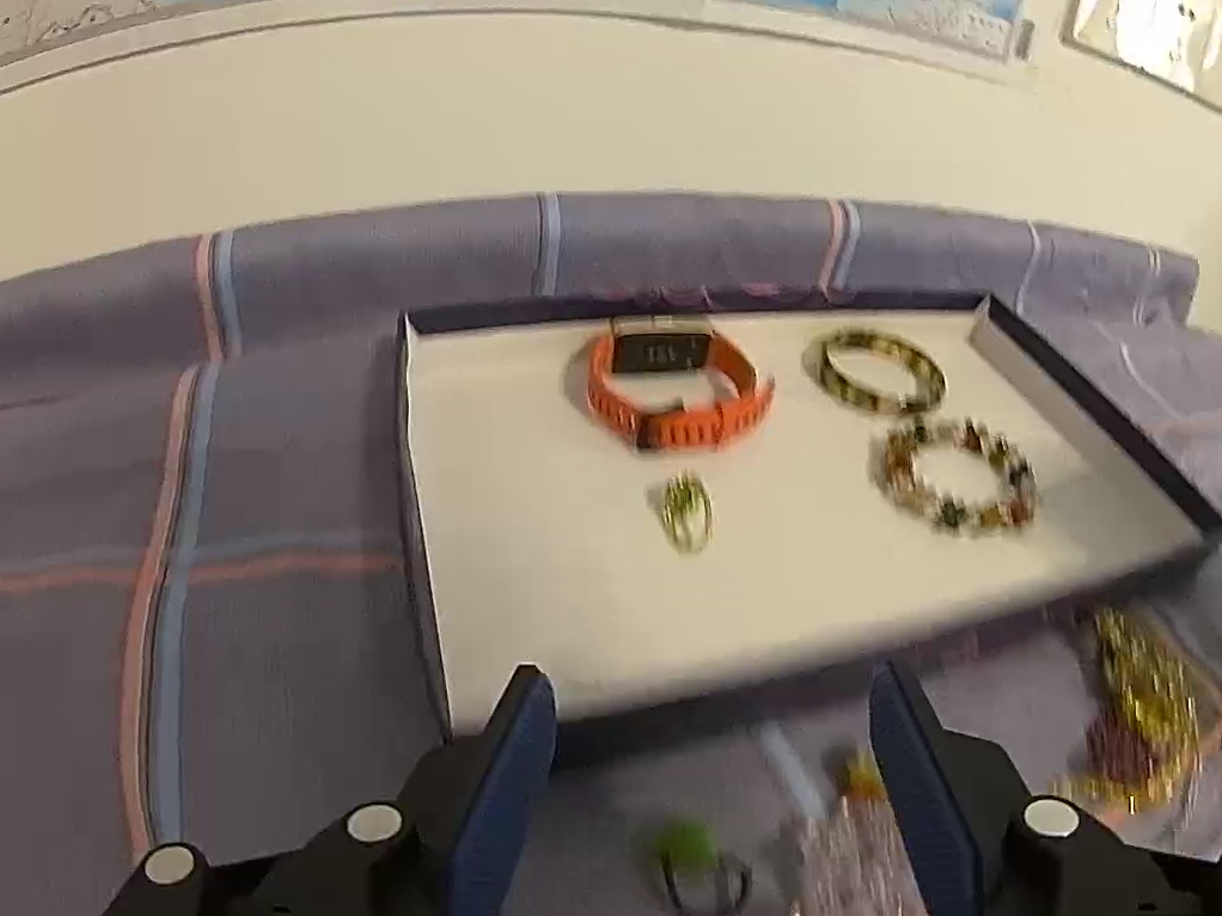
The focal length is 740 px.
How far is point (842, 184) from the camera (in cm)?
41.0
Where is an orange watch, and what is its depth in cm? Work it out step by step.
Pixel: (659, 349)
Endpoints: (587, 389), (774, 389)
Size in pixels = 774 - 587 = 187 px
Actual size ~ 7.2 cm
Depth = focal length * actual size / size in pixels = 740 * 7.2 / 187 = 28.5 cm
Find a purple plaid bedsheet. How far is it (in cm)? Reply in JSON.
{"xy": [95, 604], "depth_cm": 16.9}
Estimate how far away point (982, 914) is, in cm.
6.5
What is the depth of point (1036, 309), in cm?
49.9
